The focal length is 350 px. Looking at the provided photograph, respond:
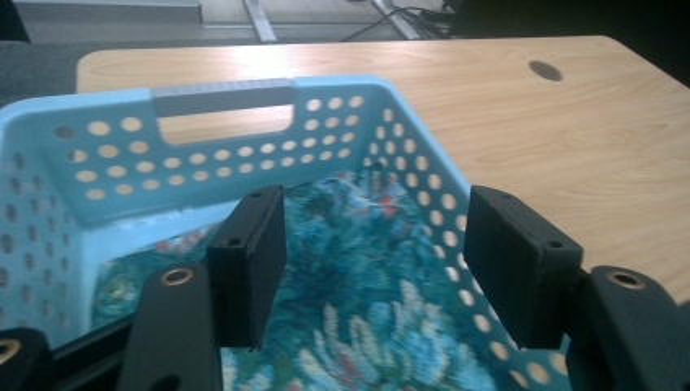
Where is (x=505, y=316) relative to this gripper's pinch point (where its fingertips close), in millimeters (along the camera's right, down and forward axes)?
(28, 21, -31)

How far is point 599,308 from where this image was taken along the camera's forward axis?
6.0cm

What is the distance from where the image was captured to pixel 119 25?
1437mm

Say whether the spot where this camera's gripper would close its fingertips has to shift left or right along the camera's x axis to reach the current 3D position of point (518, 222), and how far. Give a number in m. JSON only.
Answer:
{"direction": "right", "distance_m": 0.030}

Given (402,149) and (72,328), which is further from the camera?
(402,149)

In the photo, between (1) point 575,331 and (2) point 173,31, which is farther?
(2) point 173,31

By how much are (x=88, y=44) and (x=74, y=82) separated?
235 mm

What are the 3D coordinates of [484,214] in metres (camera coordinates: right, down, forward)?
(0.037, 0.005, 0.093)

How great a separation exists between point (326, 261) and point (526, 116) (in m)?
0.328

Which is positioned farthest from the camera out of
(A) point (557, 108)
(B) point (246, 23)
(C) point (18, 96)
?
(B) point (246, 23)

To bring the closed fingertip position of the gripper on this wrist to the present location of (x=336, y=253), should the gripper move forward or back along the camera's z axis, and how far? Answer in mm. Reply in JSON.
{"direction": "forward", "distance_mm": 83}

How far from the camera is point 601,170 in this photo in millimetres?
365

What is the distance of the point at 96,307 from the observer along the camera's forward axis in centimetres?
16.7

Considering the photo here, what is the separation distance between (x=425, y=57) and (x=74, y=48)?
4.772 ft

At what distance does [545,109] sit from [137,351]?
0.476m

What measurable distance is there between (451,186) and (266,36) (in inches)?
61.52

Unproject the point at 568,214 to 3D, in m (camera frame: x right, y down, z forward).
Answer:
(0.200, 0.017, 0.313)

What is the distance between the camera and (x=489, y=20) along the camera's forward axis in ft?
5.099

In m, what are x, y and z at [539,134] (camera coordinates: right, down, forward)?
(0.214, -0.067, 0.385)

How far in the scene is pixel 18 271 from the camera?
140 mm

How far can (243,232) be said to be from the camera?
75 millimetres

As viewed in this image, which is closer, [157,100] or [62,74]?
[157,100]

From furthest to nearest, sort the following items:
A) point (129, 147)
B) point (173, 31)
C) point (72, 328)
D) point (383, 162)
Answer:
1. point (173, 31)
2. point (383, 162)
3. point (129, 147)
4. point (72, 328)

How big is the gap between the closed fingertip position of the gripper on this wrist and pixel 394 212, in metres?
0.089

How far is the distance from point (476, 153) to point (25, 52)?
5.284 feet

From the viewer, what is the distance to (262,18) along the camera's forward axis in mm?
1622

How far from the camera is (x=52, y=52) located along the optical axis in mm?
1268
